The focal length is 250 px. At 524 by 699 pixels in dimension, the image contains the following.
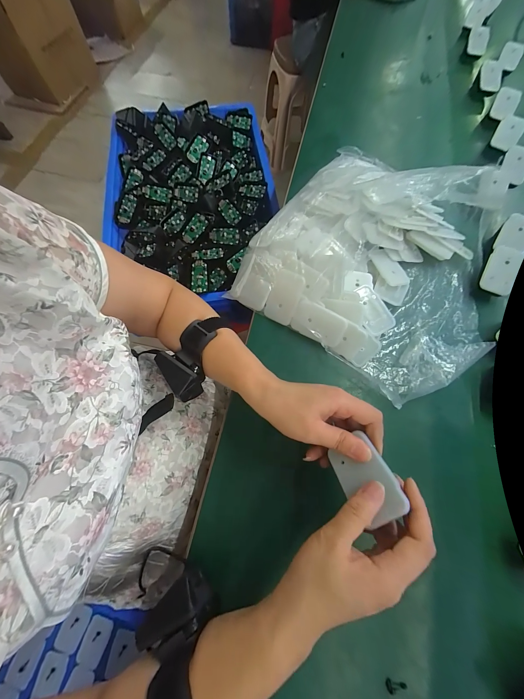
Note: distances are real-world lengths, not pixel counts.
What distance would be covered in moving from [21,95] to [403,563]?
248.0cm

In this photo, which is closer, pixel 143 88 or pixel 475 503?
pixel 475 503

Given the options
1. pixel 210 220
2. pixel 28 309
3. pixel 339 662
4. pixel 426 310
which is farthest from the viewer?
pixel 210 220

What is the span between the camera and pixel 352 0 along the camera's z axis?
2.314ft

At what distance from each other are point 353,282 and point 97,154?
2072 millimetres

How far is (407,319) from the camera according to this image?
35.6cm

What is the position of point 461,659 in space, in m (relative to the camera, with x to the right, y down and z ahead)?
(0.185, 0.287, 0.235)

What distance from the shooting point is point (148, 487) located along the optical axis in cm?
28.3

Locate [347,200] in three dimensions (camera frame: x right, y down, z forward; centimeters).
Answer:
(12.8, -22.4, 38.2)

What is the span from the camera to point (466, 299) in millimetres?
366

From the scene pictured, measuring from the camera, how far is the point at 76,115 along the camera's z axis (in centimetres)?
149.2

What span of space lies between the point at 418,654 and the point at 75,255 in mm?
459

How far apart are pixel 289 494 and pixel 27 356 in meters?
0.273

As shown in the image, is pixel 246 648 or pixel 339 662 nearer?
pixel 246 648

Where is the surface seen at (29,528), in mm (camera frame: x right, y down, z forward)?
(-155, 119, 169)

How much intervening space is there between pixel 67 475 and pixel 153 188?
618 mm

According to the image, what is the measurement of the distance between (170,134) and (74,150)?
1539 mm

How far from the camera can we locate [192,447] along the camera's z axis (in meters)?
0.332

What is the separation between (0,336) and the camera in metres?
0.155

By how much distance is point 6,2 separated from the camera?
1.204 metres

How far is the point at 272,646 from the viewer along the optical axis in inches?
6.66

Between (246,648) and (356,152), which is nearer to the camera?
(246,648)

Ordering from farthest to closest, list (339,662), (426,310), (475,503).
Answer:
(426,310) > (475,503) > (339,662)
